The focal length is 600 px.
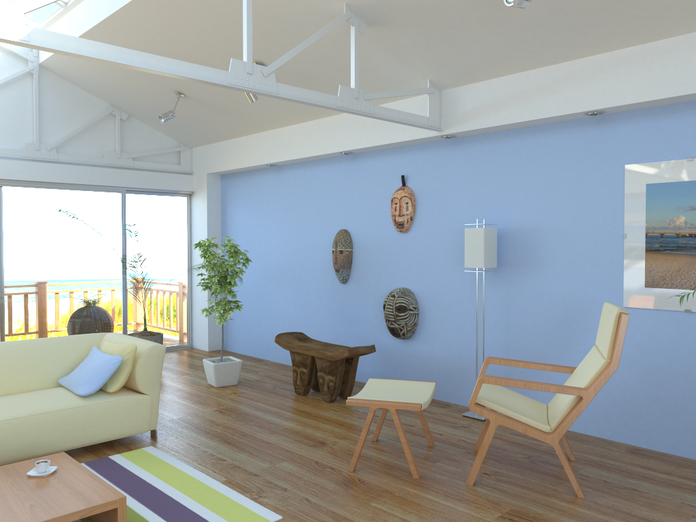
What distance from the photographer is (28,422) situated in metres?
3.53

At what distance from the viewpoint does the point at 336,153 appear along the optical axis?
5818 millimetres

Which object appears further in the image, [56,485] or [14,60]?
[14,60]

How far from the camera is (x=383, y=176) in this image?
5.55 metres

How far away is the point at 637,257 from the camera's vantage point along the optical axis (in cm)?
392

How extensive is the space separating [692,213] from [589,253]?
2.26 ft

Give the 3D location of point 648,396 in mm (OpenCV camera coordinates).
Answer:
(1946, 877, 3899)

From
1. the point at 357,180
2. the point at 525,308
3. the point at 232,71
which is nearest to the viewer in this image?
the point at 232,71

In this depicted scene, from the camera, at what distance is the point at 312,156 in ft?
19.7

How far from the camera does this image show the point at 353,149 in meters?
5.57

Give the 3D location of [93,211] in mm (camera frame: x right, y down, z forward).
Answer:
(-2893, -560, 6850)

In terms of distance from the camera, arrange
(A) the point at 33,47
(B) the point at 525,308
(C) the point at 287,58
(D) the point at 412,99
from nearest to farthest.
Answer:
(A) the point at 33,47 → (C) the point at 287,58 → (B) the point at 525,308 → (D) the point at 412,99

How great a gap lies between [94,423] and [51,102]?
4222 millimetres

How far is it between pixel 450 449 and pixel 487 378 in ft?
2.81

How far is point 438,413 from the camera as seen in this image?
15.5ft

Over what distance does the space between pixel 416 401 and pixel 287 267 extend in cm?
336

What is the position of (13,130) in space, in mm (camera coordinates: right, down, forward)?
(-3496, -1359, 6295)

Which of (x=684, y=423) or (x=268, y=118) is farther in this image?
(x=268, y=118)

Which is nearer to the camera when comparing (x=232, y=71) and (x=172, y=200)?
(x=232, y=71)

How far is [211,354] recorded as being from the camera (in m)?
7.28

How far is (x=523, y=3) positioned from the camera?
3236 mm

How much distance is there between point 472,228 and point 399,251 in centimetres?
79

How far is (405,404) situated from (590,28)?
8.29ft
